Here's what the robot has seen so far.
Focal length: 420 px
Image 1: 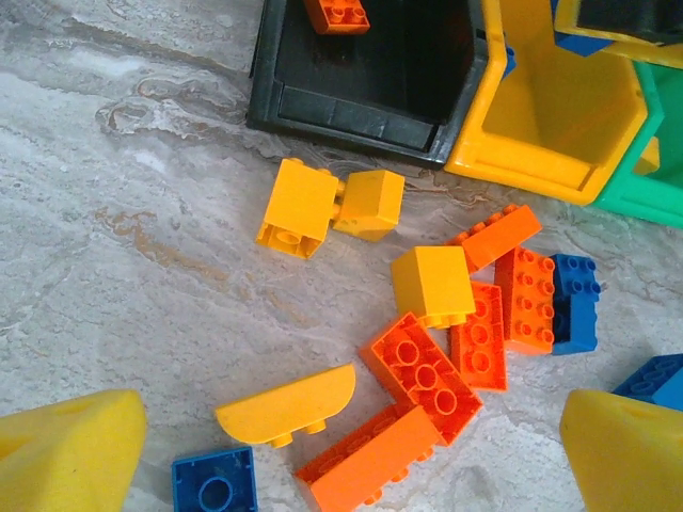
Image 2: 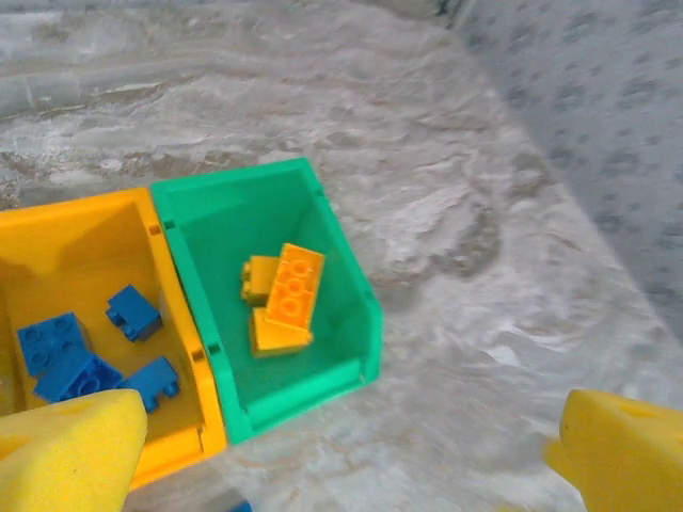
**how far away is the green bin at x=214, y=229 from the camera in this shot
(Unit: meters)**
0.359

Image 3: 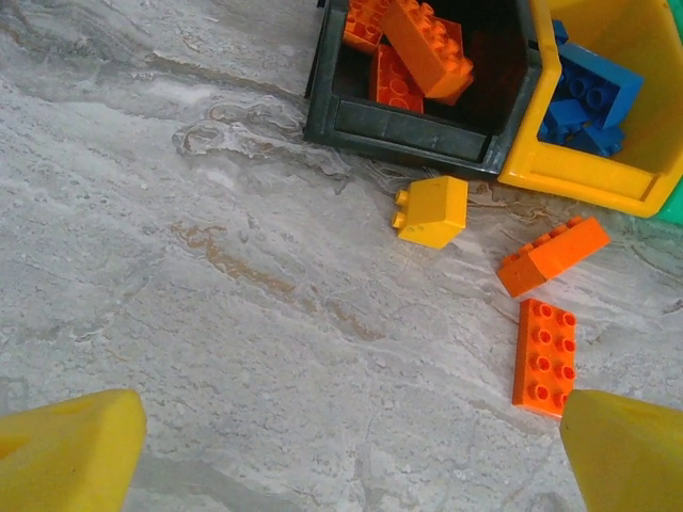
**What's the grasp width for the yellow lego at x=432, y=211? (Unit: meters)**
0.043

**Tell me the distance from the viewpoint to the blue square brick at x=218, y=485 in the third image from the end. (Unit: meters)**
0.176

